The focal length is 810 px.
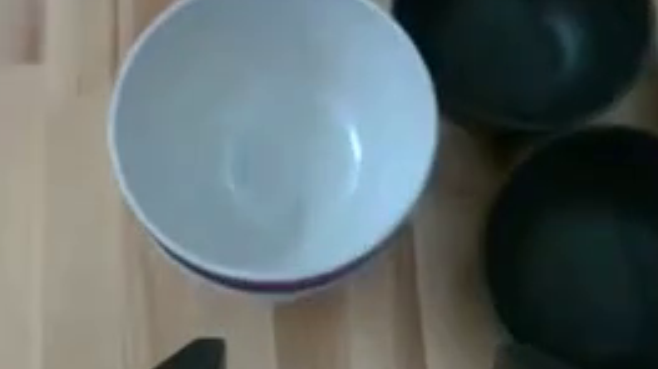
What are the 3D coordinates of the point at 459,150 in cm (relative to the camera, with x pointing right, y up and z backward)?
(8.2, 2.0, -51.5)

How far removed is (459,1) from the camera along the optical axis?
0.520 m

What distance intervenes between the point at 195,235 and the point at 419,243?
16.4cm

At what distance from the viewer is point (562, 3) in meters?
0.519

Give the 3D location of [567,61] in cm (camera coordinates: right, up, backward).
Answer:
(14.7, 7.6, -51.3)

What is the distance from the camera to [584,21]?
20.15 inches

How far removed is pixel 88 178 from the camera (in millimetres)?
489

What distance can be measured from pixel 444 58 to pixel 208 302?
0.208 meters

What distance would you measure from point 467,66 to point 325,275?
21.3 cm

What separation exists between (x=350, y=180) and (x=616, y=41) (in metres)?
0.188

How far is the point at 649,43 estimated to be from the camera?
1.534 ft

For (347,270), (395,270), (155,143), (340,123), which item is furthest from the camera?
(395,270)

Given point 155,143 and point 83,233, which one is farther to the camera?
point 83,233

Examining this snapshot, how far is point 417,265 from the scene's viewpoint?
489mm

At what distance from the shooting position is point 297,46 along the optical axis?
1.388 ft

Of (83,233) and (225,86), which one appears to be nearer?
(225,86)

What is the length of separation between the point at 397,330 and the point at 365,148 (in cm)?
11.6

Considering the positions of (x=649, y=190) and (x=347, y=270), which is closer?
(x=347, y=270)

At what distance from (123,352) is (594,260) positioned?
0.923 feet

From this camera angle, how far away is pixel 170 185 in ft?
1.306

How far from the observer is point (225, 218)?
41.2cm

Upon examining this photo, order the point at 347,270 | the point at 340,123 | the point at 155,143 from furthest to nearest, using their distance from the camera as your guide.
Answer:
the point at 340,123 → the point at 155,143 → the point at 347,270

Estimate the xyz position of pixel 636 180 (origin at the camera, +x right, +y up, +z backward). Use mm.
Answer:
(176, 1, -470)
